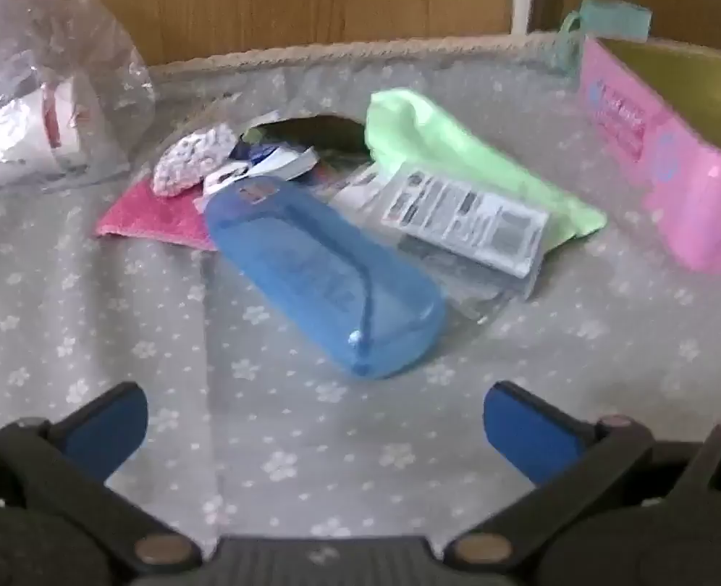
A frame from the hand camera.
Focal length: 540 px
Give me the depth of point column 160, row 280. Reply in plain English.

In camera coordinates, point column 160, row 280 has a depth of 27.8 cm.

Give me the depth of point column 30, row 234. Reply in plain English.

In camera coordinates, point column 30, row 234 has a depth of 32.0 cm.

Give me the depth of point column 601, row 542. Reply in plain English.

In camera coordinates, point column 601, row 542 has a depth of 6.0 cm.

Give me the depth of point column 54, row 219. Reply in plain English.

In camera coordinates, point column 54, row 219 has a depth of 33.4 cm.

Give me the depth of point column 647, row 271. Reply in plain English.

In camera coordinates, point column 647, row 271 has a depth of 28.2 cm.

